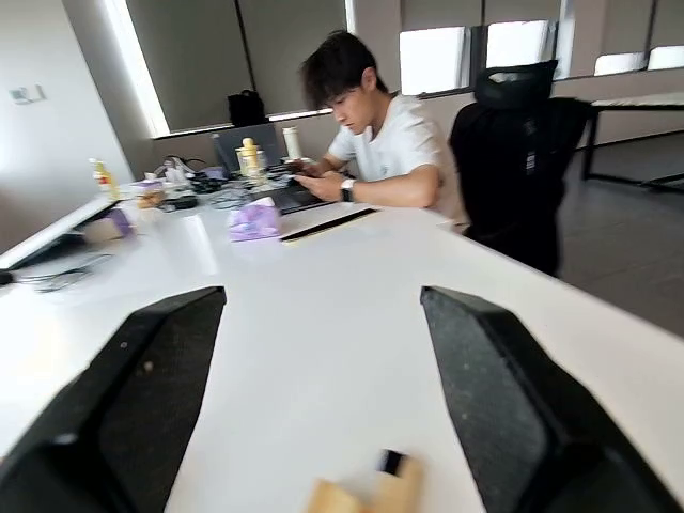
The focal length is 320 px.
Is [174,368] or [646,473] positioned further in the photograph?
[174,368]

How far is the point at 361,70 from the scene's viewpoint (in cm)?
84.1

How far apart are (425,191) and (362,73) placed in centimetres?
36.8

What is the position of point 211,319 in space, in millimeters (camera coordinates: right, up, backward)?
(-35, -13, -93)

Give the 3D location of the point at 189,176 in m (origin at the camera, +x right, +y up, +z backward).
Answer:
(-0.588, 0.402, -1.328)

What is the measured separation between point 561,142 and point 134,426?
47.77 inches

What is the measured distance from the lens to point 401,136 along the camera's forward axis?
844 mm

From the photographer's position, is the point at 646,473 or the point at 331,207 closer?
the point at 646,473

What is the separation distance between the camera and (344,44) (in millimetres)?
825

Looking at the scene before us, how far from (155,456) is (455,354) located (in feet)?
0.229

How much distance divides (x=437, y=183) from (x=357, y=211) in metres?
0.202

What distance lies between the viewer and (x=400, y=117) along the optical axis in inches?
33.77

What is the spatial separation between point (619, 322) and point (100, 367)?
43.3 centimetres

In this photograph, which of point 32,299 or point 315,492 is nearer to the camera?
point 315,492

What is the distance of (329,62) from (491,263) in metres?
0.679

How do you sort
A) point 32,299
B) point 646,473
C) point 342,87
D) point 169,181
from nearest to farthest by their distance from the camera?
point 646,473 < point 32,299 < point 342,87 < point 169,181

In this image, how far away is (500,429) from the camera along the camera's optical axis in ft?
0.202

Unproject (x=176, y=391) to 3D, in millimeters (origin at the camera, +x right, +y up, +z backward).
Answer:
(-35, -26, -73)

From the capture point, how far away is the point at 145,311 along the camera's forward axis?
7.4 cm

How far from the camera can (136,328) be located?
6.8 centimetres

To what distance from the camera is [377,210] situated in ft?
2.650

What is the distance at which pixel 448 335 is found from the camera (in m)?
0.084

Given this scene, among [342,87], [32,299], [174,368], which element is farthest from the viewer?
[342,87]
